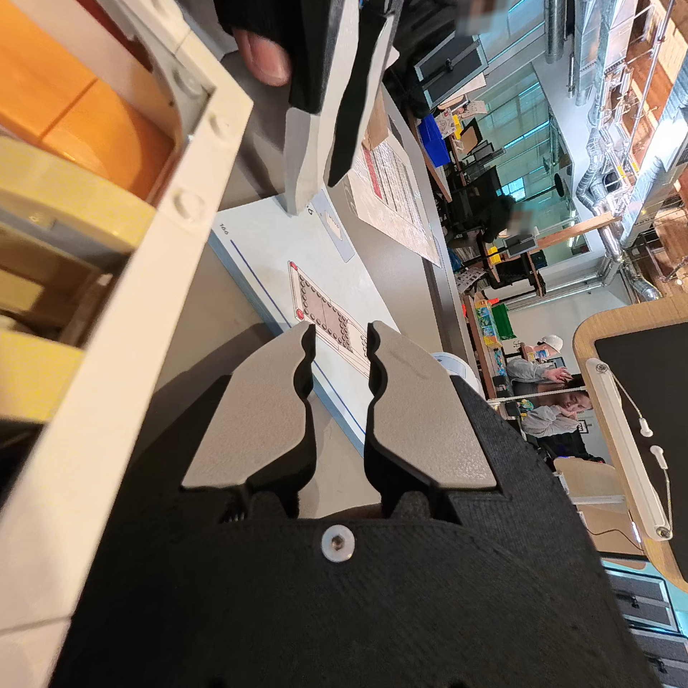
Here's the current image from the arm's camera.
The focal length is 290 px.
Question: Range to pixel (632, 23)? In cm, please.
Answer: I'd estimate 391.2 centimetres.

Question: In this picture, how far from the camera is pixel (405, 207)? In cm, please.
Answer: About 41.5 centimetres from the camera.

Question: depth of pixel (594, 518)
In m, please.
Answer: I'd say 1.395 metres.

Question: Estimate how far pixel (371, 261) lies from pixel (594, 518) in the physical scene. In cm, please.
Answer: Close to 187.3 centimetres.

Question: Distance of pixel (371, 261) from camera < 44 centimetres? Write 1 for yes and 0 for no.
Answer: 1

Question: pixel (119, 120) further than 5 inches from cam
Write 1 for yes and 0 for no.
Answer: 0

